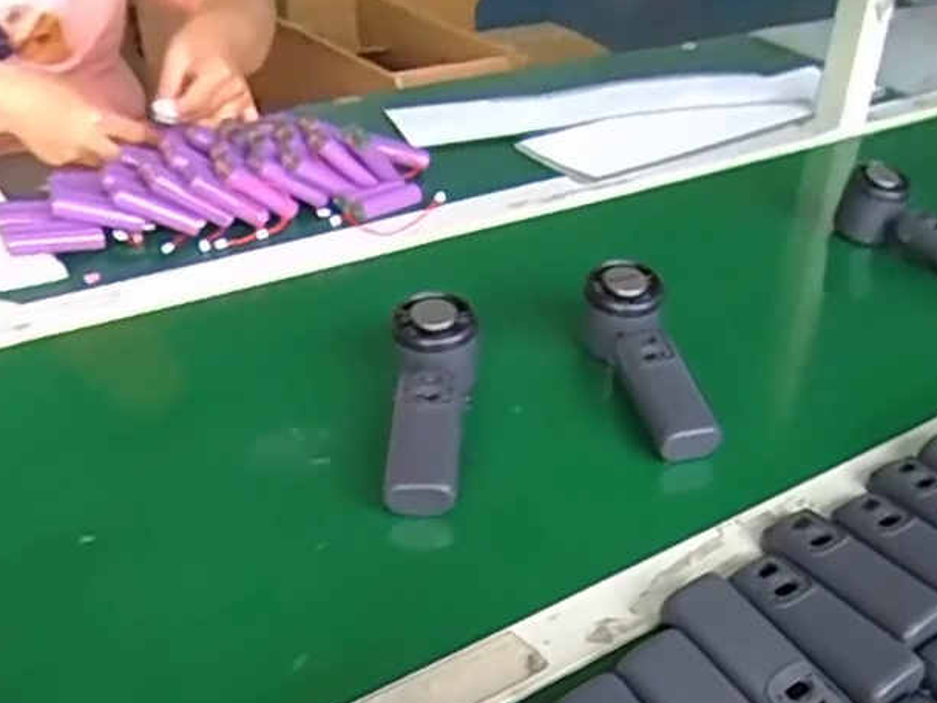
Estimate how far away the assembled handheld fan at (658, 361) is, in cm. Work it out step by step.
Endpoints: (602, 263), (682, 461)
Physical span ≈ 14.3 cm
Apparent span = √((682 - 602)² + (461 - 263)²) = 214 px
Focal length ≈ 980 px
Depth = focal length · physical span / apparent span = 980 · 14.3 / 214 = 65.5 cm
